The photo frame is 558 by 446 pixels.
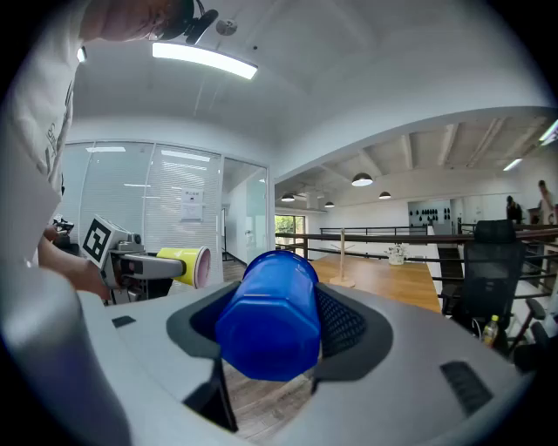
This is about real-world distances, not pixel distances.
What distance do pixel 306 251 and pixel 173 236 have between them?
2078 mm

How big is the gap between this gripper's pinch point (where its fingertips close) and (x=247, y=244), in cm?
335.4

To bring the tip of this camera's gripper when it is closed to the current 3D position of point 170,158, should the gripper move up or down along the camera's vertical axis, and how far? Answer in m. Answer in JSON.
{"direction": "up", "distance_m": 0.992}

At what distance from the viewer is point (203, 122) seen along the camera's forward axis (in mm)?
1855

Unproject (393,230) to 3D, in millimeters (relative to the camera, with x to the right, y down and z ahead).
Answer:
(5913, 577, 5656)

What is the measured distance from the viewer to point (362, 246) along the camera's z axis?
22.284 feet

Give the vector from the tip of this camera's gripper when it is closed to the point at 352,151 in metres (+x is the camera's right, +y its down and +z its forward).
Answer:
(1.018, -1.024, 1.496)

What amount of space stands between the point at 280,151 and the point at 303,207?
4192 millimetres

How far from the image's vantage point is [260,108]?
95.02 inches

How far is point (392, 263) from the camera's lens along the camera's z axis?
0.908m

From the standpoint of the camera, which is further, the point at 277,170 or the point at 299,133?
the point at 277,170

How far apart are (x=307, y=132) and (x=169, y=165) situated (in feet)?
7.698

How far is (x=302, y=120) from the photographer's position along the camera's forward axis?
219.9cm

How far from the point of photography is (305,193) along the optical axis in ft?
19.565

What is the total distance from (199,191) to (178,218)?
0.519m

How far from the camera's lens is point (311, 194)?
19.817 feet

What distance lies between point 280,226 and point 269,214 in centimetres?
518.4

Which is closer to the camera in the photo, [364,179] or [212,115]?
[212,115]

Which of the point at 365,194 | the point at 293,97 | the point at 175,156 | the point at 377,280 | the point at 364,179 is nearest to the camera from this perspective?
the point at 377,280

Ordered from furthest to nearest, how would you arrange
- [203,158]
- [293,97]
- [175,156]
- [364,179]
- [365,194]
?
[365,194] > [364,179] > [293,97] > [203,158] > [175,156]

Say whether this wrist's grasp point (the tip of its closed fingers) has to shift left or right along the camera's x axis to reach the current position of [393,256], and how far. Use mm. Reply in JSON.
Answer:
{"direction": "right", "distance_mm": 968}

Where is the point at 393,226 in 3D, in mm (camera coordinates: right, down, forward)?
(5867, 390, 5619)

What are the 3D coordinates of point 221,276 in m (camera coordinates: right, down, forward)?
(-0.989, 0.939, 1.940)

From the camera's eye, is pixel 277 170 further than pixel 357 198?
No

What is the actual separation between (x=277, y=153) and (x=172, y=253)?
10.040 ft

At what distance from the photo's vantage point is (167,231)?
151.9 cm

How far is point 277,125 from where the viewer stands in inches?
111.95
